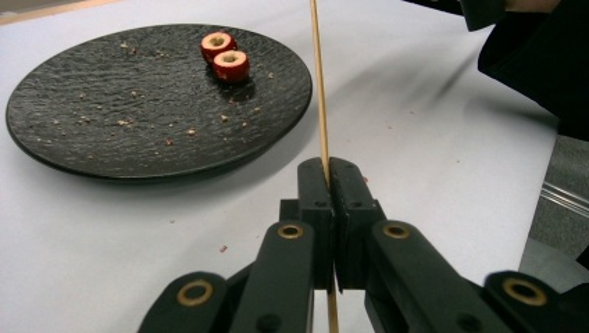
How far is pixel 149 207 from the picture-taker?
6.81 inches

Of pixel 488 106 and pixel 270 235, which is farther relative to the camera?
pixel 488 106

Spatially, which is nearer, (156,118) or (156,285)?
(156,285)

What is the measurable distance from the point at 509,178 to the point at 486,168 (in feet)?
0.048

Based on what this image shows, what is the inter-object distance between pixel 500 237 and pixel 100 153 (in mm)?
237

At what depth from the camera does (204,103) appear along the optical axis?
0.232m

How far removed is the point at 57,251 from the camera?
15.1 cm

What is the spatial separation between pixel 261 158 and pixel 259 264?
0.149 meters

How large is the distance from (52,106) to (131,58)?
0.270 feet

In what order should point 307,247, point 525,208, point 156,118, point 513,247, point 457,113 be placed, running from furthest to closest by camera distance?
1. point 457,113
2. point 156,118
3. point 525,208
4. point 513,247
5. point 307,247

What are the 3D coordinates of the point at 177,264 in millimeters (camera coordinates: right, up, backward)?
(-59, -49, -151)

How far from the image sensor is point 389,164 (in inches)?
8.25

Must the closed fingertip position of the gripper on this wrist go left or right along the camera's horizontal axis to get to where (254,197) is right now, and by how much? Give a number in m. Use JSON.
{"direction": "left", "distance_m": 0.034}

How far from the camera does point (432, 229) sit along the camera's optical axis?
17.3 cm

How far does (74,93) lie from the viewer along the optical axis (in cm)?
22.0

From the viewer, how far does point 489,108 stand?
0.266 metres

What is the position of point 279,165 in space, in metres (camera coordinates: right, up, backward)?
(-0.010, 0.001, -0.203)

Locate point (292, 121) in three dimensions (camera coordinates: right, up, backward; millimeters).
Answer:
(-2, 30, -199)

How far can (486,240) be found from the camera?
169mm

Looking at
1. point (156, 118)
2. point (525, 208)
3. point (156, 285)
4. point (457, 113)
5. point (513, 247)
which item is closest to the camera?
point (156, 285)

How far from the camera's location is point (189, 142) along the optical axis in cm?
19.6

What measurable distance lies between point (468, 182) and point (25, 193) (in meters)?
0.275

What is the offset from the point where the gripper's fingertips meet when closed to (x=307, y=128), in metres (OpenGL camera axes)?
(0.000, 0.037, -0.120)

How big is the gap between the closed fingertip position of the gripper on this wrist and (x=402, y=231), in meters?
0.046

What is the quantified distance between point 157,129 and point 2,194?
0.092 metres

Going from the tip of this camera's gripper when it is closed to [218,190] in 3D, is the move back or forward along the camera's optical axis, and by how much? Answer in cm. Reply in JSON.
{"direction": "forward", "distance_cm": 7.1}

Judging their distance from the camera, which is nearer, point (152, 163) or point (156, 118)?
point (152, 163)
